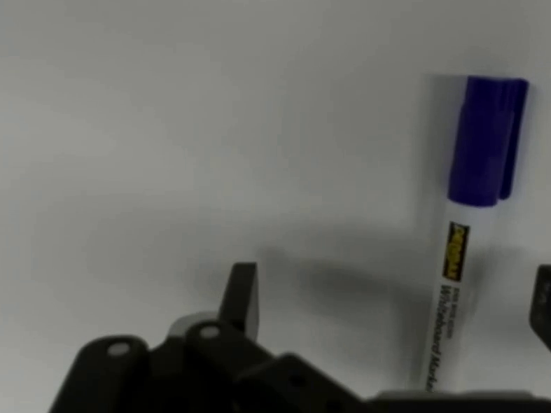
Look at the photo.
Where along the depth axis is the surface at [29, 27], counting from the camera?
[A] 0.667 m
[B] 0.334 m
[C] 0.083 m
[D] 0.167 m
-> D
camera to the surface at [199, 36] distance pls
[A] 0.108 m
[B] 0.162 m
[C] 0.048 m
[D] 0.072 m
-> B
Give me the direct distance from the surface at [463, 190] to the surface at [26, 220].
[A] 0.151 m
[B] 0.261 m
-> A
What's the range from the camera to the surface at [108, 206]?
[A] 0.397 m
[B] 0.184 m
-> B
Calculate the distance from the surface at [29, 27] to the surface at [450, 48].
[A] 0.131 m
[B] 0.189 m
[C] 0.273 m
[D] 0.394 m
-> A
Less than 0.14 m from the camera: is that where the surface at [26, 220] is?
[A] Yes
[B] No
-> B
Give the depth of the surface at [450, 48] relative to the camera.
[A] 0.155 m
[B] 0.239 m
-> A
